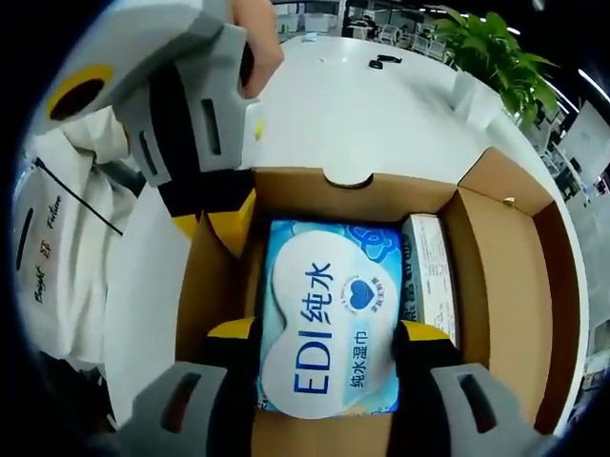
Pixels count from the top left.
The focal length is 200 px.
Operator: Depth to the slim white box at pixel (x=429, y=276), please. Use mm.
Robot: 107 millimeters
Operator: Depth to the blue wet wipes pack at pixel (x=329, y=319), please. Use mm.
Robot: 97 millimeters
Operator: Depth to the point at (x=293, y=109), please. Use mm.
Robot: 296 millimeters
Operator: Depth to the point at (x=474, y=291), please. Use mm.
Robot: 87 millimeters
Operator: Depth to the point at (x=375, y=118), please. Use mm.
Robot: 296 millimeters
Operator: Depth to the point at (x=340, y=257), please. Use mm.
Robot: 114 millimeters
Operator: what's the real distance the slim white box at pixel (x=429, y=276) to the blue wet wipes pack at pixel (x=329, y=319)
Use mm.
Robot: 64 millimeters
